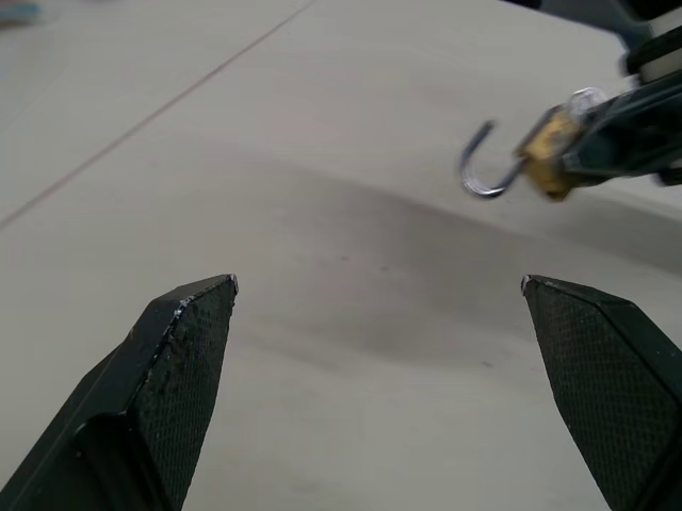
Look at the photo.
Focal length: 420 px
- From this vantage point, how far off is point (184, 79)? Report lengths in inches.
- The distance between the lens and point (184, 79) is 10.8 in.
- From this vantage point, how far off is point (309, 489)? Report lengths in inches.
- The distance between the lens and point (309, 489) is 3.7 in.
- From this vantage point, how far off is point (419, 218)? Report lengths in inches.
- The distance between the lens and point (419, 218) is 8.5 in.
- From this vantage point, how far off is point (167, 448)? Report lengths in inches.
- The distance between the lens and point (167, 448) is 2.5 in.
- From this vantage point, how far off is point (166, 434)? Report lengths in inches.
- The distance between the lens and point (166, 434) is 2.5 in.
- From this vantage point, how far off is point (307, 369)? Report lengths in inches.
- The distance between the lens and point (307, 369) is 5.5 in.
